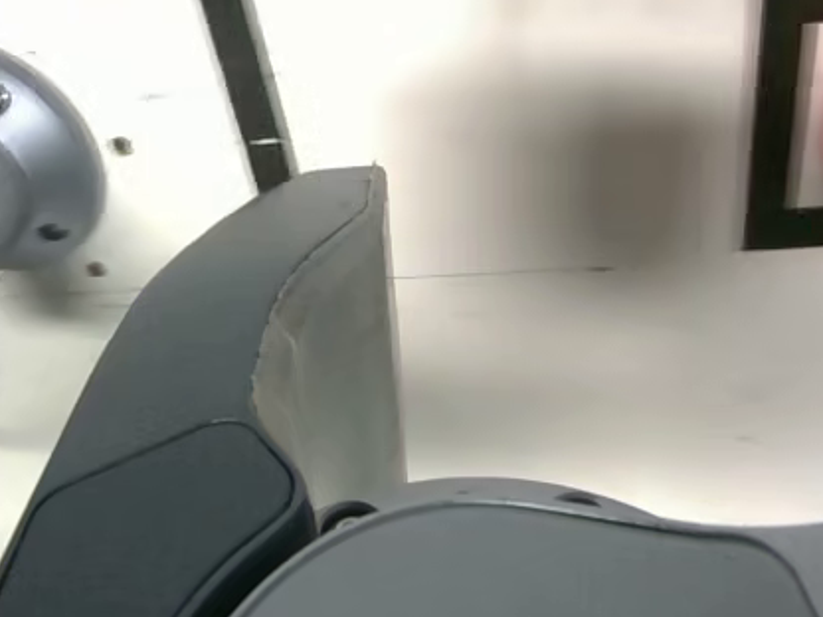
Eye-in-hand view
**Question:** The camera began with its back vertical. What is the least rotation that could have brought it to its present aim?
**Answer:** 52°

